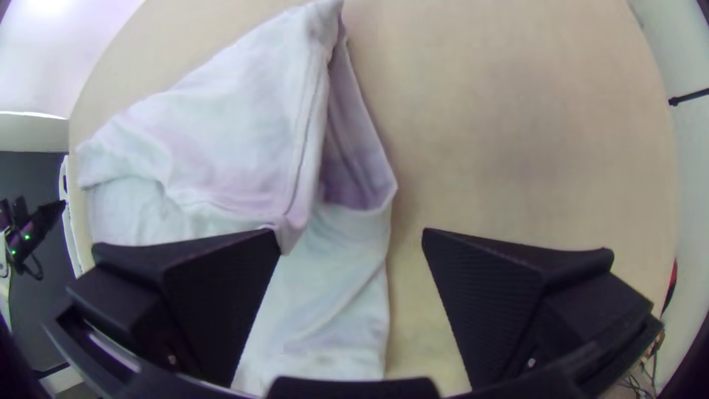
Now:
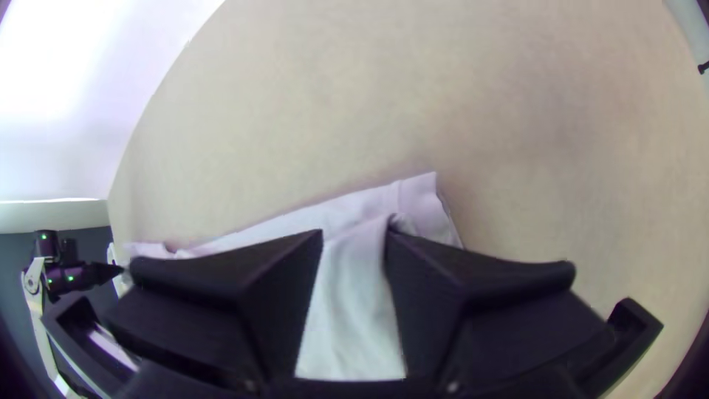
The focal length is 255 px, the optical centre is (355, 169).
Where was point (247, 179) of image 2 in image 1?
[206, 47]
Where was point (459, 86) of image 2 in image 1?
out of view
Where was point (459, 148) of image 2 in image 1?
[378, 17]
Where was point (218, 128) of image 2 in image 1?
[195, 13]
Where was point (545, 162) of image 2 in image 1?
[452, 36]
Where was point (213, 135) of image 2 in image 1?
[189, 19]
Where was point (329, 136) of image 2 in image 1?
[281, 9]
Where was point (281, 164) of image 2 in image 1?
[238, 31]
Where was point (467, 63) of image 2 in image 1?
out of view
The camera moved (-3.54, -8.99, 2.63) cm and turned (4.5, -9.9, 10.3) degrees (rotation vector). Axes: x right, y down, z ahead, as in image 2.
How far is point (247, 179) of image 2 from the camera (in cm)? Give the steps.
Match in image 1: (206, 47)
Lens distortion: too large to triangulate
Depth ≈ 20.9 cm
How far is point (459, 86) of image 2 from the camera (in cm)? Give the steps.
Match in image 1: out of view, so can't triangulate
Depth ≈ 14.0 cm
